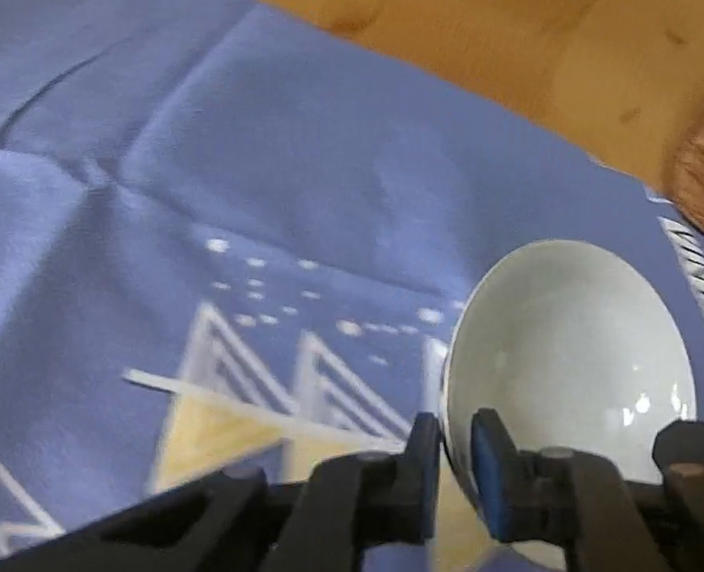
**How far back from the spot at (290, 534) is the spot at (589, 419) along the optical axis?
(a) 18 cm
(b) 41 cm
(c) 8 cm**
c

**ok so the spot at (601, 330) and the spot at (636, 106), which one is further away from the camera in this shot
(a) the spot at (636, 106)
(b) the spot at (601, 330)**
a

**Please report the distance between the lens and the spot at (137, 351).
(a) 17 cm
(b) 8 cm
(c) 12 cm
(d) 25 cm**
a

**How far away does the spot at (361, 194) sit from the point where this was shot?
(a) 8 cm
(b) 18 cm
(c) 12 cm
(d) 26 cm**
d

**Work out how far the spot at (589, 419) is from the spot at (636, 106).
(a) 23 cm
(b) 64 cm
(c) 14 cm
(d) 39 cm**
d

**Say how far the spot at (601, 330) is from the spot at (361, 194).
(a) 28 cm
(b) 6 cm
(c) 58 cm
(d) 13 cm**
d

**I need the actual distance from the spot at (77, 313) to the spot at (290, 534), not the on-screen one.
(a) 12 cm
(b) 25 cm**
a

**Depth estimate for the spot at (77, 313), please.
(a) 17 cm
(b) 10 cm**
a

